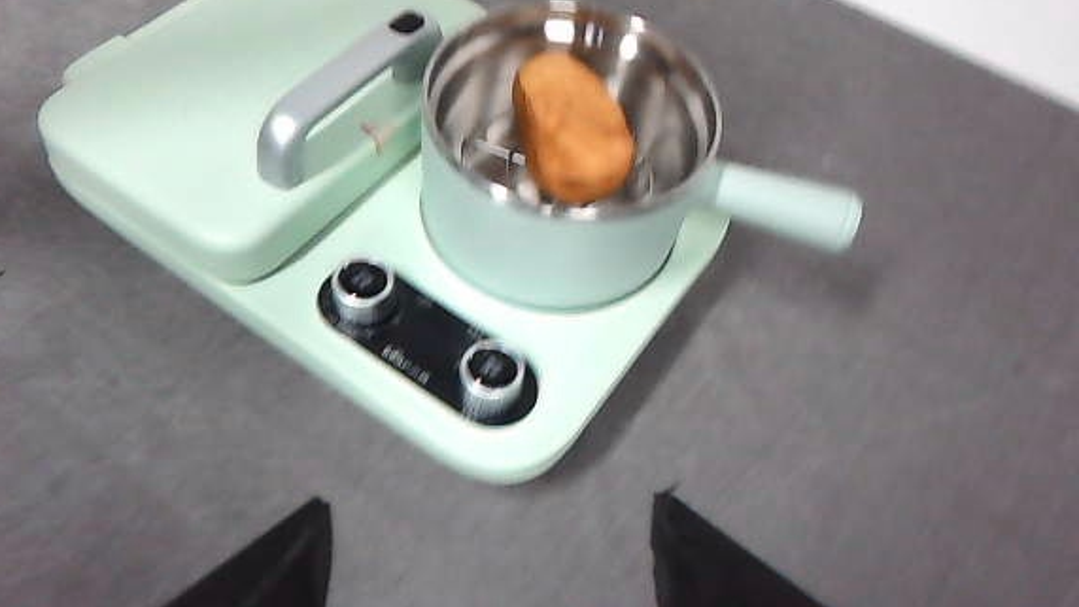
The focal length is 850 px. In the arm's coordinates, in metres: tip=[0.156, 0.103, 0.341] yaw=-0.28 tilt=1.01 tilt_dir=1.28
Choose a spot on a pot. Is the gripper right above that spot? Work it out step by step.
Pot: at (565, 220)
Going straight down, the gripper lands: below the image
Gap right in the image ≈ 0.041 m
Gap up in the image ≈ 0.230 m
Image right, in the arm's axes = (cos(yaw), sin(yaw)) = (cos(-0.28), sin(-0.28)) = (0.961, -0.276)
Image up, in the arm's axes = (-sin(yaw), cos(yaw)) = (0.276, 0.961)
Move = gap right * image right + gap up * image up = 0.041 * (0.961, -0.276) + 0.230 * (0.276, 0.961) = (0.103, 0.210) m
Goal = tip + move = (0.156, 0.103) + (0.103, 0.210) = (0.259, 0.313) m
Distance to move = sqrt(0.103^2 + 0.210^2) = 0.234 m
Lined up (within 0.02 m)? 0.234 >= 0.02, so no
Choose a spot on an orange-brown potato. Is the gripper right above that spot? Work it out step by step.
Orange-brown potato: at (573, 127)
Going straight down, the gripper lands: below the image
Gap right in the image ≈ 0.047 m
Gap up in the image ≈ 0.290 m
Image right, in the arm's axes = (cos(yaw), sin(yaw)) = (cos(-0.28), sin(-0.28)) = (0.961, -0.276)
Image up, in the arm's axes = (-sin(yaw), cos(yaw)) = (0.276, 0.961)
Move = gap right * image right + gap up * image up = 0.047 * (0.961, -0.276) + 0.290 * (0.276, 0.961) = (0.125, 0.266) m
Goal = tip + move = (0.156, 0.103) + (0.125, 0.266) = (0.281, 0.369) m
Distance to move = sqrt(0.125^2 + 0.266^2) = 0.294 m
Lined up (within 0.02 m)? 0.294 >= 0.02, so no
